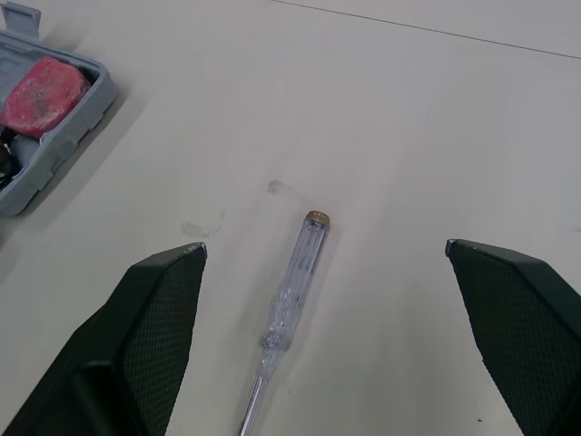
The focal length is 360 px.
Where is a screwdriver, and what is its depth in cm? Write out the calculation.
Pixel: (287, 308)
Opposite edges: (269, 320), (294, 328)
Span in pixels = sqrt((294 - 269)^2 + (328 - 320)^2) = 26 px
Physical span ≈ 1.2 cm
Distance from the camera = focal length * physical span / span in pixels = 360 * 1.2 / 26 = 16.6 cm
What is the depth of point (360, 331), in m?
0.154
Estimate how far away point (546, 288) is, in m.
0.066
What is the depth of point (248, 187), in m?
0.199
